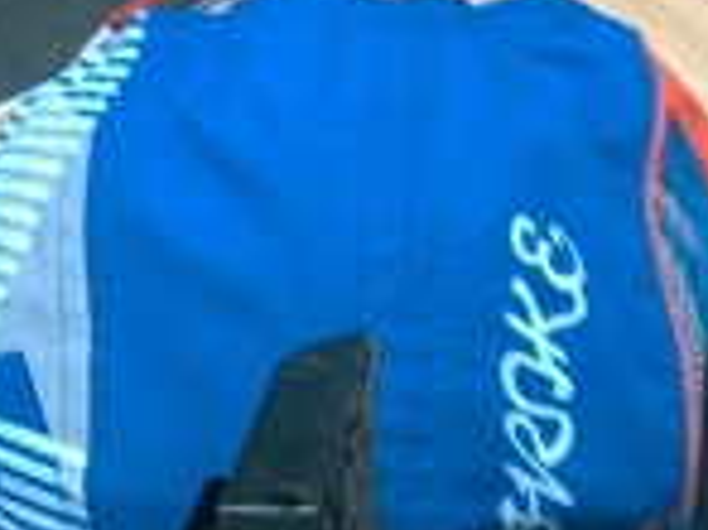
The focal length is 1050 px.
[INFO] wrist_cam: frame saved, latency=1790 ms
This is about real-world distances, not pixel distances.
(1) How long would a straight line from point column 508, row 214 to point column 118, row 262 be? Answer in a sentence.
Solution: The straight-line distance between point column 508, row 214 and point column 118, row 262 is 57 mm.
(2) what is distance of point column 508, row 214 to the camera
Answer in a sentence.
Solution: Looking through the camera, point column 508, row 214 is about 150 mm away.
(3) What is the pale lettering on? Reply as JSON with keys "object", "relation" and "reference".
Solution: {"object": "pale lettering", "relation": "on", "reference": "blue fabric"}
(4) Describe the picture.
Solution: A blurry close-up shows a bright blue fabric item with pale lettering, light stripes on the left and red-orange trim on the right, with a dark gripper-like part in front of it.
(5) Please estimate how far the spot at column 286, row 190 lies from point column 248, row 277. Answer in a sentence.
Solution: The Euclidean distance from the spot at column 286, row 190 to point column 248, row 277 measures 13 mm.
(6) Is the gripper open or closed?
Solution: I can't tell whether it is open or closed, because only one dark finger-like part is clearly visible.
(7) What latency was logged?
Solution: The logged latency was 1790 ms.
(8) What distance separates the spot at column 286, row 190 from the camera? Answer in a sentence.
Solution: From where the picture was taken, the spot at column 286, row 190 is about 149 mm away.
